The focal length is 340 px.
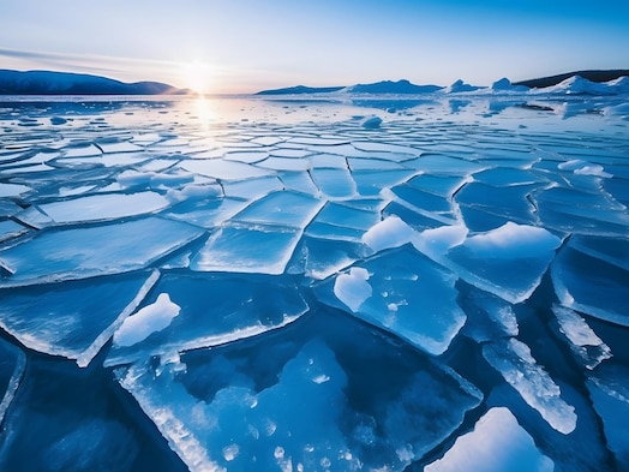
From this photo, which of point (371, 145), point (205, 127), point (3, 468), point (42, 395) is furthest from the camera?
point (205, 127)

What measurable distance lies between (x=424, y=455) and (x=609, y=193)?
289cm

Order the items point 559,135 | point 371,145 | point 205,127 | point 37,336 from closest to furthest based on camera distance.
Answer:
point 37,336 → point 371,145 → point 559,135 → point 205,127

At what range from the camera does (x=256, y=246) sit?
6.06ft

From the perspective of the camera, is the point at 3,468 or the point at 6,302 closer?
the point at 3,468

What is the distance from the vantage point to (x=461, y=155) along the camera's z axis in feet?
13.7

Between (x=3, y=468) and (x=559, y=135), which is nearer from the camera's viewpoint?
(x=3, y=468)

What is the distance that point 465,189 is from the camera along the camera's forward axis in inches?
112

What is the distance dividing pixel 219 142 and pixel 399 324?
17.2 ft

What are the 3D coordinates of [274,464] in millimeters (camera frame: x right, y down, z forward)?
(-94, 537, 800)

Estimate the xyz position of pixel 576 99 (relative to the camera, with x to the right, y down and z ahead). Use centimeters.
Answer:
(1579, -823, 2027)

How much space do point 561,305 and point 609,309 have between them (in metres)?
0.17

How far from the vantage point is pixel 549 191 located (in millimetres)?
2733

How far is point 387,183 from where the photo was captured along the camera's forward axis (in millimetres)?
3069

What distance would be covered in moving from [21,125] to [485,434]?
36.6ft

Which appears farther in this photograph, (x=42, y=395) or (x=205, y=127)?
(x=205, y=127)

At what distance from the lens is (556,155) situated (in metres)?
4.15

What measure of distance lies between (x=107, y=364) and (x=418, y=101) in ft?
84.2

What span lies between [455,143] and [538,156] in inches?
50.2

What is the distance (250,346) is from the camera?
1172 millimetres

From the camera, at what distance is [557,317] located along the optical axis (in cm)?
128

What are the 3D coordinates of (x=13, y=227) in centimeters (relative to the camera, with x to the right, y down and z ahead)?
(-187, -5, 212)

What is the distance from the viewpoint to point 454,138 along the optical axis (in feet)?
18.5
